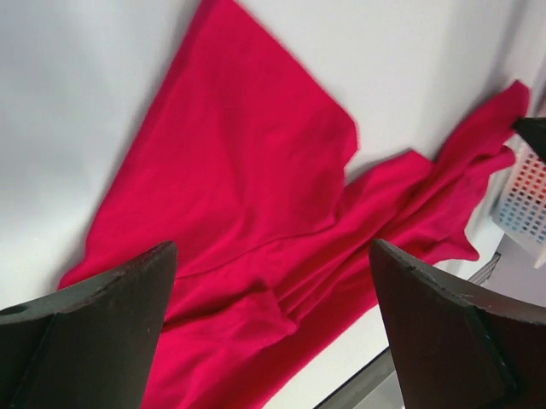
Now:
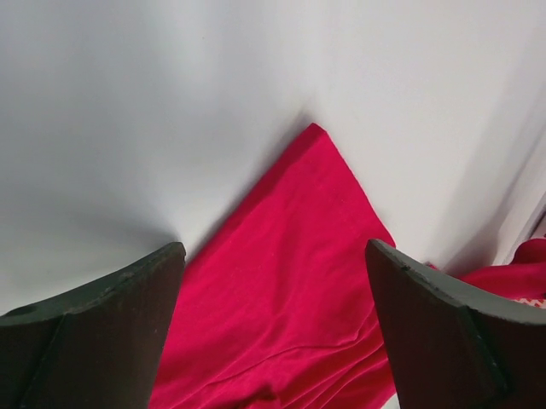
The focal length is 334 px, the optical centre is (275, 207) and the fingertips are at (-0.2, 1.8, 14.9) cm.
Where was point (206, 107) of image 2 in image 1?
out of view
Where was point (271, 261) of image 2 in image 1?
[218, 147]
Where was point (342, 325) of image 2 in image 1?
[316, 209]
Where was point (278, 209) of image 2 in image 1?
[204, 86]
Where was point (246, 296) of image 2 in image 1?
[203, 186]
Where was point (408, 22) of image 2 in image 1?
out of view
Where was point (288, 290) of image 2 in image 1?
[248, 178]
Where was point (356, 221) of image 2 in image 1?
[302, 98]
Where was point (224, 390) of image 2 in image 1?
[210, 283]
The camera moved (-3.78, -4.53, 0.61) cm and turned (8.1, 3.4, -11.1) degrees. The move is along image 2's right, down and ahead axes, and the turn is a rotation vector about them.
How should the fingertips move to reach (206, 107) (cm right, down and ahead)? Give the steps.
Match in image 1: out of view, so can't triangulate
Depth ≈ 13.0 cm
Right of the camera = (x - centre x) * depth / focal length = (206 - 275) * 13.0 / 334 = -2.7 cm
Down from the camera = (y - centre y) * depth / focal length = (107 - 207) * 13.0 / 334 = -3.9 cm
Offset = (right, down, depth) - fingertips = (-2.7, -3.9, 13.0) - (-0.2, 1.8, 14.9) = (-2.5, -5.7, -1.9) cm
Would closing now pinch that exact spot? no
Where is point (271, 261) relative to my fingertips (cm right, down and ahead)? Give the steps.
Match in image 1: (218, 147)
Lens distortion: small
Corrected for the turn = (218, 147) rotated by (-8.1, -3.4, 11.1) degrees = (207, 183)
Shift in y = 183 - 261 = -78 px
Pixels from centre = 183 - 207 = -24 px
Depth = (focal length * move down - pixels from centre * move ahead) / shift = (334 * (-4.53) - (-24) * 0.61) / (-78) = (-1513.02 - (-14.64)) / (-78) = -1498.38 / (-78) = 19.2 cm
Right of the camera = (x - centre x) * depth / focal length = (271 - 275) * 19.2 / 334 = -0.2 cm
Down from the camera = (y - centre y) * depth / focal length = (261 - 207) * 19.2 / 334 = 3.1 cm
Offset = (right, down, depth) - fingertips = (-0.2, 3.1, 19.2) - (-0.2, 1.8, 14.9) = (0.0, 1.3, 4.3) cm
Would closing now pinch that exact spot? no
